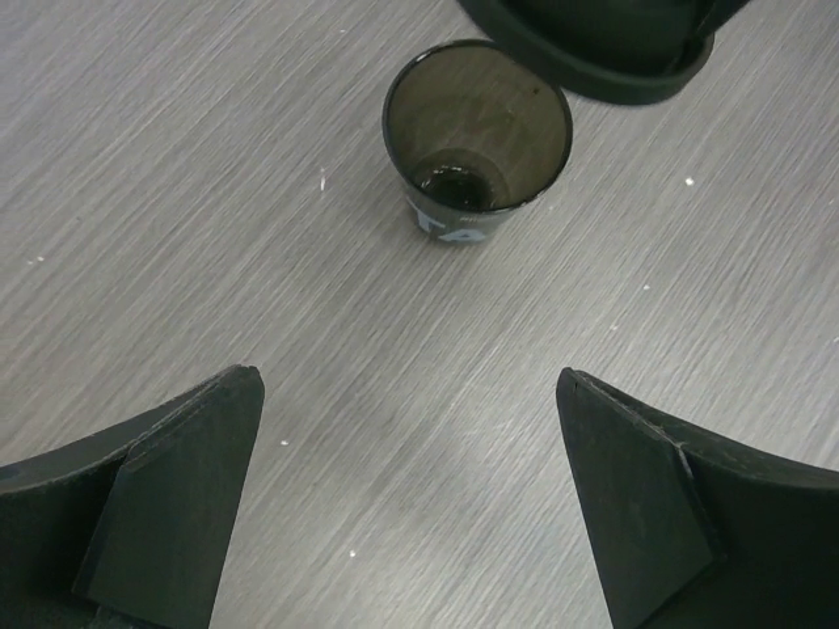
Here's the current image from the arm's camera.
the dark translucent lettered cup L/R	right
